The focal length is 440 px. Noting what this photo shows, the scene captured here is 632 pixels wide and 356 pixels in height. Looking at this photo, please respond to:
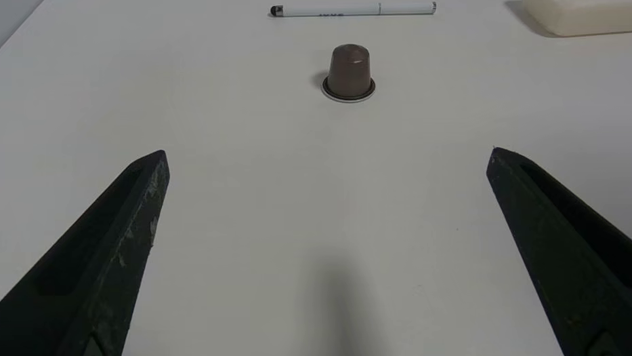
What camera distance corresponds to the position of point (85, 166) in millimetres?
302

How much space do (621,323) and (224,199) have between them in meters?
0.229

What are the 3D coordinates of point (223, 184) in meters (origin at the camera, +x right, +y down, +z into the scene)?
(-0.062, 0.004, 0.290)

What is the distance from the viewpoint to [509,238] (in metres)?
0.261

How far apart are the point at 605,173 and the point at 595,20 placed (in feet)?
0.577

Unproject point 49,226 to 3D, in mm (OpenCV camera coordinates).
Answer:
(-170, 31, 268)

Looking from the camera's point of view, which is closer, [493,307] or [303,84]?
[493,307]

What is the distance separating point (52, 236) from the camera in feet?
0.863

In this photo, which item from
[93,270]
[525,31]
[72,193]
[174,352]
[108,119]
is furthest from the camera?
[525,31]

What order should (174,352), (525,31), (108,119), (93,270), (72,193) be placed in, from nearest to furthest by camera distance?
(93,270) → (174,352) → (72,193) → (108,119) → (525,31)

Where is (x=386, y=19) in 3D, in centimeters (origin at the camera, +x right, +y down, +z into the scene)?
(6.9, -15.8, 43.5)

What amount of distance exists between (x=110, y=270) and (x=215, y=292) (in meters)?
0.154

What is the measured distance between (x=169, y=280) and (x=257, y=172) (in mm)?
92

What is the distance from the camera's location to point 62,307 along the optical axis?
0.257 ft

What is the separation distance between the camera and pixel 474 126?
32.6 centimetres

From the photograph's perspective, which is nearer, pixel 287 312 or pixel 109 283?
pixel 109 283

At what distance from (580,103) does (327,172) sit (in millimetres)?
205

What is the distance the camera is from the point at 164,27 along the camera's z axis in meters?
0.436

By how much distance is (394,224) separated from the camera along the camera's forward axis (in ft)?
0.877

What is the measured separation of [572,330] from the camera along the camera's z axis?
101 mm

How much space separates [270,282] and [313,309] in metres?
0.029

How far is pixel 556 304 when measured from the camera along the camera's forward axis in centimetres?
10.6

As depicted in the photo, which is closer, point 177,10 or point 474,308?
point 474,308
